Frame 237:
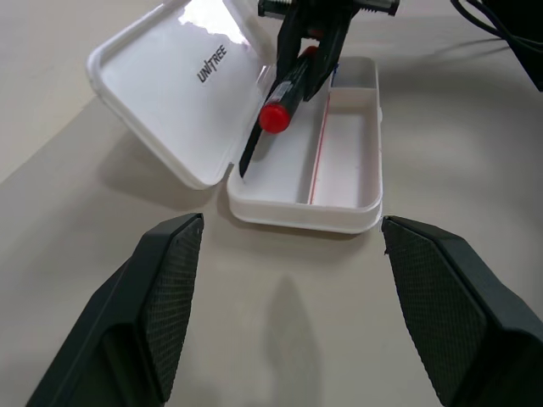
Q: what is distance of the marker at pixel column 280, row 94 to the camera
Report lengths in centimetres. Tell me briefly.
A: Around 21.0 centimetres.
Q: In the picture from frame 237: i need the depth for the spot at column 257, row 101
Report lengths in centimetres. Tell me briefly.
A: Roughly 25.4 centimetres from the viewpoint.
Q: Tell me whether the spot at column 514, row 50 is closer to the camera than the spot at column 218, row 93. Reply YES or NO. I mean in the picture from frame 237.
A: NO
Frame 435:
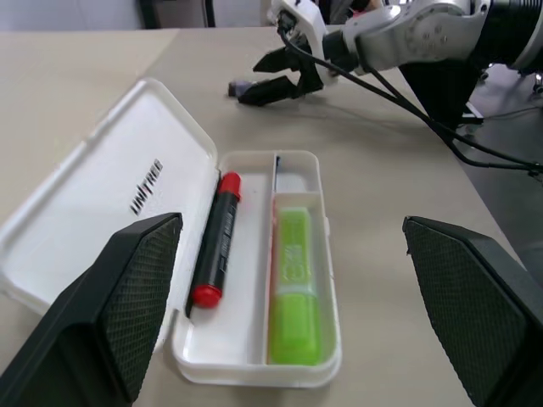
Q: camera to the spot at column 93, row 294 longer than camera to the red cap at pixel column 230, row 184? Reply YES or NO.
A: NO
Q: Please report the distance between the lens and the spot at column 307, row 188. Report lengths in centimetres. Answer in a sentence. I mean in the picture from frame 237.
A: The camera is 20.7 centimetres from the spot at column 307, row 188.
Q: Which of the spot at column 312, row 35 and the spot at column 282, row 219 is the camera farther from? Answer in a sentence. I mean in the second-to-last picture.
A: The spot at column 312, row 35 is deeper.
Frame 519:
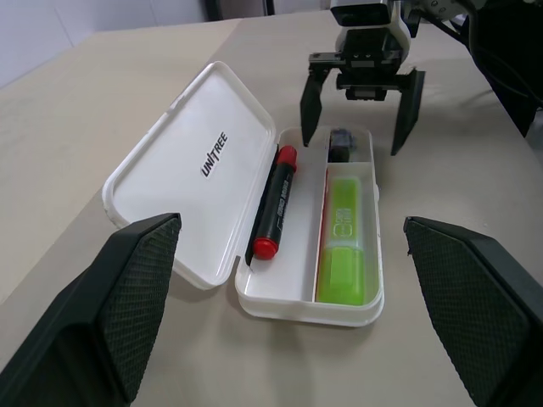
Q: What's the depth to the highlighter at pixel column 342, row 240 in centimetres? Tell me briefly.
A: Approximately 21.9 centimetres.
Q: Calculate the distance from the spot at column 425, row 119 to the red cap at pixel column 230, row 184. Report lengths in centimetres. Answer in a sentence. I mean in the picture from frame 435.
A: I'd say 22.3 centimetres.
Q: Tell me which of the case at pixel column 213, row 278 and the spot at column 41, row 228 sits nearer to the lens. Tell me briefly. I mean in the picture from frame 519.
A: Looks like the case at pixel column 213, row 278.
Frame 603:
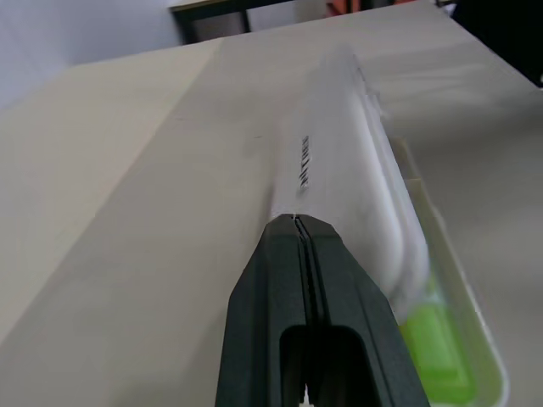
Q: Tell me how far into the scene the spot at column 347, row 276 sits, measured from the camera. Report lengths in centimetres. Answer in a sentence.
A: It's roughly 6.7 centimetres from the lens.
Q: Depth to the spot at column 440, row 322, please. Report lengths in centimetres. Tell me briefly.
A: Around 13.8 centimetres.
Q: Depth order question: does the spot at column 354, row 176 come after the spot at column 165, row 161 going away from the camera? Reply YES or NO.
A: NO
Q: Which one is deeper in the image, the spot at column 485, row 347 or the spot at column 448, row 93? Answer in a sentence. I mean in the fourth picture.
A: I'd go with the spot at column 448, row 93.
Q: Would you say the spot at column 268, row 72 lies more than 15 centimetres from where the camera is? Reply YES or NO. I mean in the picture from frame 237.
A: YES
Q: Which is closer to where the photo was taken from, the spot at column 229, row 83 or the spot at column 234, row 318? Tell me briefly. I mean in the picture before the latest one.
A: Should be the spot at column 234, row 318.
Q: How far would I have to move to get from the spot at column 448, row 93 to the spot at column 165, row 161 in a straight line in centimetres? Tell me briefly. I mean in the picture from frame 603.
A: Close to 27.8 centimetres.
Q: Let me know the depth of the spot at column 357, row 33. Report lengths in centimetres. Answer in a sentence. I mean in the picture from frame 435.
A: It's 34.5 centimetres away.
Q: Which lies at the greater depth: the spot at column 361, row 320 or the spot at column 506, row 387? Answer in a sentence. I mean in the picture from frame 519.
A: The spot at column 361, row 320 is more distant.
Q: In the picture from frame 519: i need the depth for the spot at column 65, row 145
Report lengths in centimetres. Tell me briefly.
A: Roughly 39.9 centimetres from the viewpoint.
